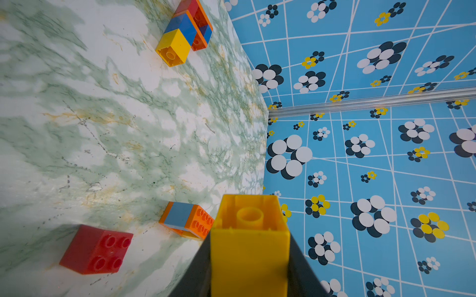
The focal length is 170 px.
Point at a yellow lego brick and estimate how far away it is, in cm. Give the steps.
Pixel: (250, 235)
Endpoints: (210, 245), (289, 245)
Size in the image = 289 - 210 = 79 px
Actual size ≈ 3.2 cm
Distance = focal length × actual size / size in the image = 170 × 3.2 / 79 = 6.9 cm
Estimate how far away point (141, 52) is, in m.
0.237
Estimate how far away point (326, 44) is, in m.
0.603
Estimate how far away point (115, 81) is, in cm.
20.4
